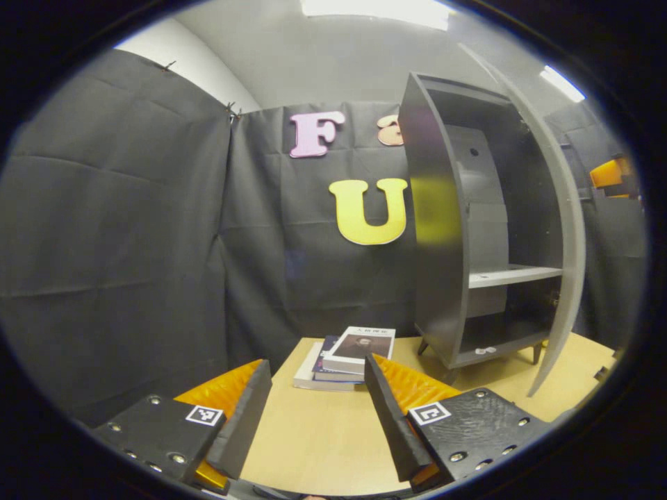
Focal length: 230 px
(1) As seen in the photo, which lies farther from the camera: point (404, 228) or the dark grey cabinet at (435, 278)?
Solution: point (404, 228)
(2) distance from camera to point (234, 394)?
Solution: roughly 8.8 cm
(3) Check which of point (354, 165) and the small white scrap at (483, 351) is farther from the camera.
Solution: point (354, 165)
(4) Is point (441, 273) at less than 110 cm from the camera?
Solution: yes
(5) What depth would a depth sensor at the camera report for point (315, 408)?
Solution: roughly 41.9 cm
